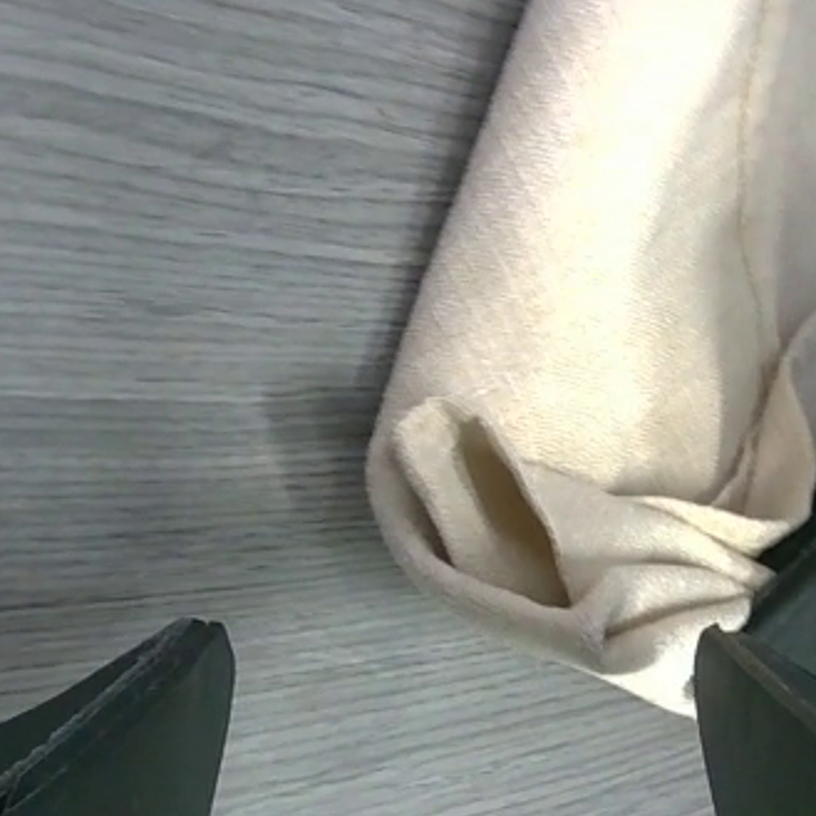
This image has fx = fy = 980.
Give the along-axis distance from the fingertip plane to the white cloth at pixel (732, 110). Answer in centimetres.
The white cloth at pixel (732, 110) is 13 cm ahead.
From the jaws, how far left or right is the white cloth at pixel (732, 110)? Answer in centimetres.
I'd say 6 cm right.
